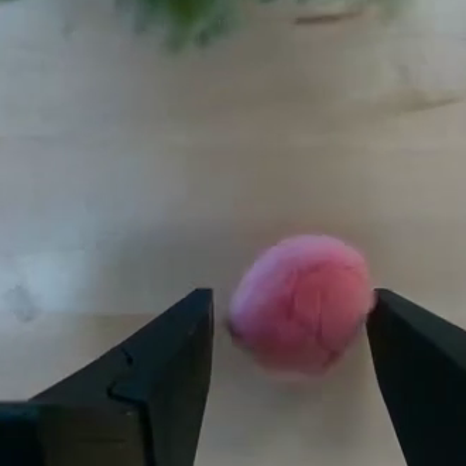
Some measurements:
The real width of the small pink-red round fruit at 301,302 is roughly 3.0 cm.
